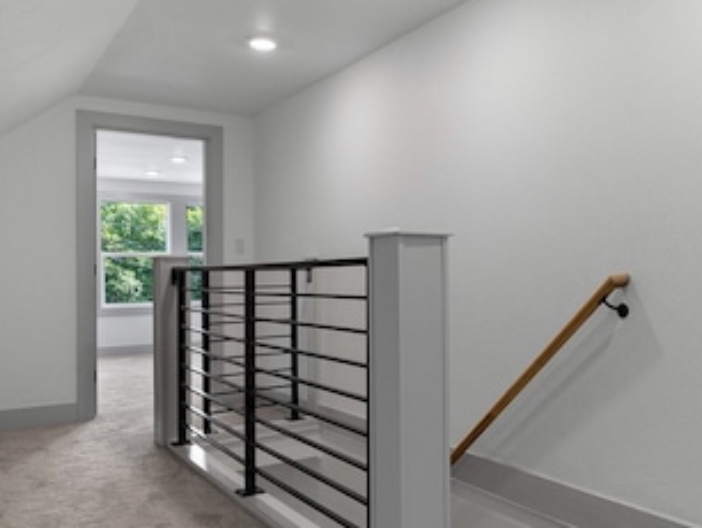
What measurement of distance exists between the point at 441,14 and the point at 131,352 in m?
7.81

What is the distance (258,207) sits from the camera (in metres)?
5.74

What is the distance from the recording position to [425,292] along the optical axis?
6.32ft

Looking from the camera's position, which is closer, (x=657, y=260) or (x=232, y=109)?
(x=657, y=260)

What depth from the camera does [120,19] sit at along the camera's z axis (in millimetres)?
3346

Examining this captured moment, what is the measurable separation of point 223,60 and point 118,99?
122 cm

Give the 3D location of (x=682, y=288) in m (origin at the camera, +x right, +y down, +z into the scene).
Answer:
(1.13, 0.08, 2.22)

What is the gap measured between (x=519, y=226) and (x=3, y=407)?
3620mm

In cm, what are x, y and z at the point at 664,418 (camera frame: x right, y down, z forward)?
(109, 54, 226)

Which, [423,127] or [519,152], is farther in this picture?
[423,127]

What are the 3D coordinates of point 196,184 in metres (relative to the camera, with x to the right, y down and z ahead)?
(-2.11, -1.11, 10.68)

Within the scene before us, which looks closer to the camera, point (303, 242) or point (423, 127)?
point (423, 127)

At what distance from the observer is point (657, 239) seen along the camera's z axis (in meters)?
2.32

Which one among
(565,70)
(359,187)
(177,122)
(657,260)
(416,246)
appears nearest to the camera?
(416,246)

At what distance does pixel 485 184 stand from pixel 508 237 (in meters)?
0.31

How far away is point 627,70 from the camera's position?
8.06ft

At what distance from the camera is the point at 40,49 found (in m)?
3.03

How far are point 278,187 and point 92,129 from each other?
4.12 feet

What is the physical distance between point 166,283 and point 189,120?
1.96m

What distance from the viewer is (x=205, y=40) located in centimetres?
405

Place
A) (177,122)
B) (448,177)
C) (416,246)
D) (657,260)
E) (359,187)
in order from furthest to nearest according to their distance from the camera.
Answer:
1. (177,122)
2. (359,187)
3. (448,177)
4. (657,260)
5. (416,246)

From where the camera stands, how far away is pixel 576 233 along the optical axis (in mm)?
2693

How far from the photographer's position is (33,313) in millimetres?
5023
